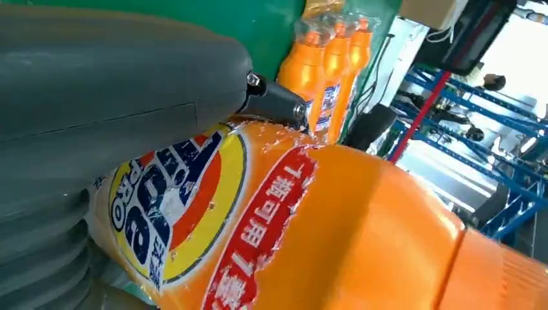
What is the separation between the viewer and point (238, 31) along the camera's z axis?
1.111 ft
